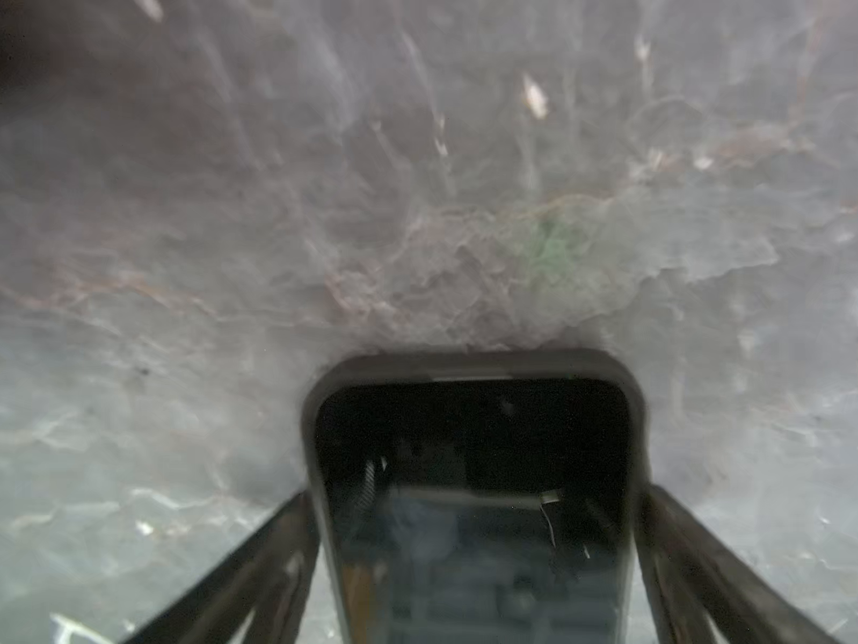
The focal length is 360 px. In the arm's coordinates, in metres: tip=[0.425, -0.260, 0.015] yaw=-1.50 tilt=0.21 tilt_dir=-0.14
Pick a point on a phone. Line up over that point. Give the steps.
Phone: pixel (477, 461)
Where the gripper would land: (478, 511)
Gap right in the image ≈ -0.001 m
Gap up in the image ≈ 0.017 m
Image right, in the arm's axes = (cos(yaw), sin(yaw)) = (cos(-1.50), sin(-1.50)) = (0.071, -0.997)
Image up, in the arm's axes = (-sin(yaw), cos(yaw)) = (0.997, 0.071)
Move = gap right × image right + gap up × image up = -0.001 × (0.071, -0.997) + 0.017 × (0.997, 0.071) = (0.017, 0.002) m
Goal = tip + move = (0.425, -0.260) + (0.017, 0.002) = (0.442, -0.258) m
Length of the move = √(0.017² + 0.002²) = 0.017 m
Lined up before moving (within 0.02 m)? 0.017 < 0.02, so yes
